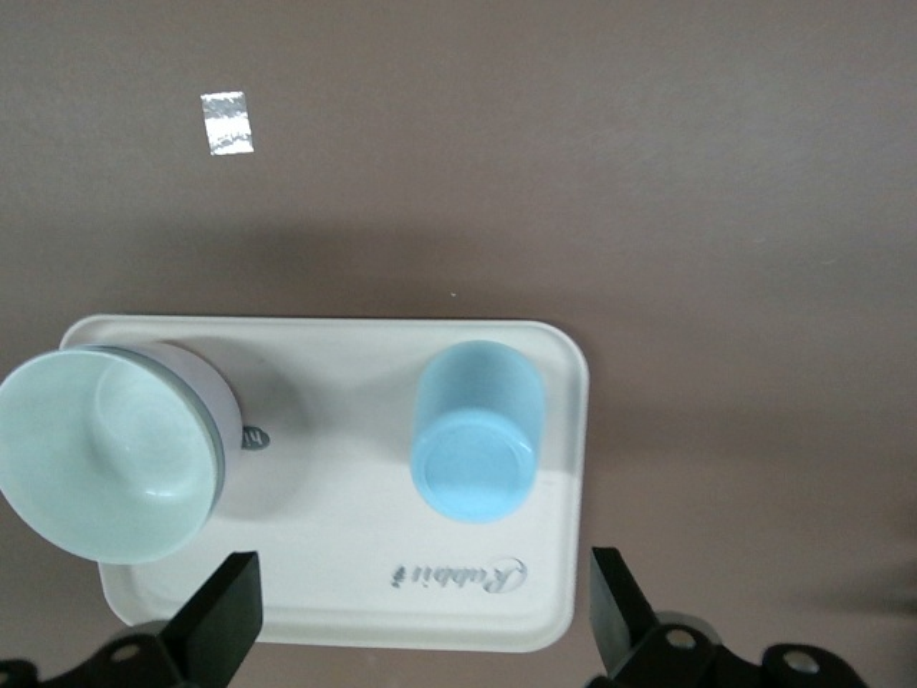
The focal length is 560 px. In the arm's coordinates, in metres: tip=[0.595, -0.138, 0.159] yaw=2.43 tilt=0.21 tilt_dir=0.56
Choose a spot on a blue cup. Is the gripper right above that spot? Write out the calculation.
Blue cup: pixel (477, 445)
Going straight down, the gripper lands at: (450, 442)
Error right in the image ≈ 0.012 m
Error up in the image ≈ -0.002 m
Image right, in the arm's axes = (cos(yaw), sin(yaw)) = (cos(2.43), sin(2.43)) = (-0.757, 0.653)
Image up, in the arm's axes = (-sin(yaw), cos(yaw)) = (-0.653, -0.757)
Move = error right × image right + error up × image up = 0.012 × (-0.757, 0.653) + (-0.002) × (-0.653, -0.757) = (-0.008, 0.009) m
Goal = tip + move = (0.595, -0.138) + (-0.008, 0.009) = (0.587, -0.129) m
Length of the move = √((-0.008)² + 0.009²) = 0.012 m
Lined up (within 0.02 m)? 0.012 < 0.02, so yes
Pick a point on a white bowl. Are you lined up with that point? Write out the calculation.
White bowl: pixel (108, 452)
Going straight down, the gripper lands at: (450, 442)
Error right in the image ≈ -0.200 m
Error up in the image ≈ -0.035 m
Image right, in the arm's axes = (cos(yaw), sin(yaw)) = (cos(2.43), sin(2.43)) = (-0.757, 0.653)
Image up, in the arm's axes = (-sin(yaw), cos(yaw)) = (-0.653, -0.757)
Move = error right × image right + error up × image up = -0.200 × (-0.757, 0.653) + (-0.035) × (-0.653, -0.757) = (0.174, -0.104) m
Goal = tip + move = (0.595, -0.138) + (0.174, -0.104) = (0.769, -0.242) m
Length of the move = √(0.174² + (-0.104)²) = 0.203 m
Lined up (within 0.02 m)? 0.203 ≥ 0.02, so no
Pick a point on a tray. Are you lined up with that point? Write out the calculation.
Tray: pixel (331, 552)
Going straight down, the gripper lands at: (450, 442)
Error right in the image ≈ -0.086 m
Error up in the image ≈ -0.119 m
Image right, in the arm's axes = (cos(yaw), sin(yaw)) = (cos(2.43), sin(2.43)) = (-0.757, 0.653)
Image up, in the arm's axes = (-sin(yaw), cos(yaw)) = (-0.653, -0.757)
Move = error right × image right + error up × image up = -0.086 × (-0.757, 0.653) + (-0.119) × (-0.653, -0.757) = (0.143, 0.034) m
Goal = tip + move = (0.595, -0.138) + (0.143, 0.034) = (0.738, -0.104) m
Length of the move = √(0.143² + 0.034²) = 0.147 m
Lined up (within 0.02 m)? 0.147 ≥ 0.02, so no
